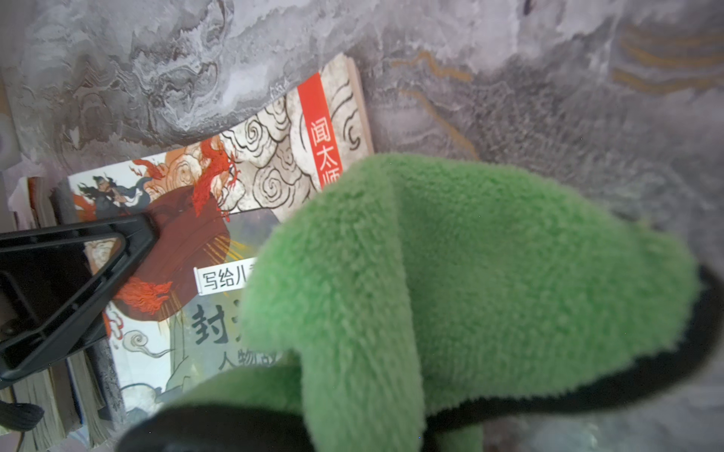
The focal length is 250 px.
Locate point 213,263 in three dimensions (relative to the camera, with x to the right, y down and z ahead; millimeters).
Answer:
(-80, 21, 139)

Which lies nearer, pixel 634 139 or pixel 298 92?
pixel 634 139

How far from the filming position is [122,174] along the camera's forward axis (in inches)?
6.78

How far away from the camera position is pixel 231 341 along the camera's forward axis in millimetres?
138

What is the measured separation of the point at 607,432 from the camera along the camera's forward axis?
74 mm

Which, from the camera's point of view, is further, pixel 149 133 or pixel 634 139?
pixel 149 133

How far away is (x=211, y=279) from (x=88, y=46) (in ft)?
0.687

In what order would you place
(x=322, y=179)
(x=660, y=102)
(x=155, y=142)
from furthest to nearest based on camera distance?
(x=155, y=142) → (x=322, y=179) → (x=660, y=102)

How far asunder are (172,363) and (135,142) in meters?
0.140

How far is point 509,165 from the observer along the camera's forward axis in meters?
0.078

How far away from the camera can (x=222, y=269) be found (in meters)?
0.137

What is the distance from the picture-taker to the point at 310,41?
0.105m

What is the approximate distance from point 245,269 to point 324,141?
0.074 metres

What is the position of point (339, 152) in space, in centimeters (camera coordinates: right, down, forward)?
(-0.8, -2.6, 10.1)

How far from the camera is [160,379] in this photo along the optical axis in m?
0.161

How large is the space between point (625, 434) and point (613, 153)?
74 mm

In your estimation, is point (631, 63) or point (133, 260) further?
point (133, 260)

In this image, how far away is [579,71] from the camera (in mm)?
69

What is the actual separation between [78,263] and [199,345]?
0.288 feet

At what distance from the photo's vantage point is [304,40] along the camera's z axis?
107 millimetres

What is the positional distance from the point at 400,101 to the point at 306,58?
47 mm

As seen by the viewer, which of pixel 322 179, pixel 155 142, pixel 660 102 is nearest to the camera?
pixel 660 102

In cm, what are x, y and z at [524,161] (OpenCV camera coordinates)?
(4.9, -1.7, 7.6)
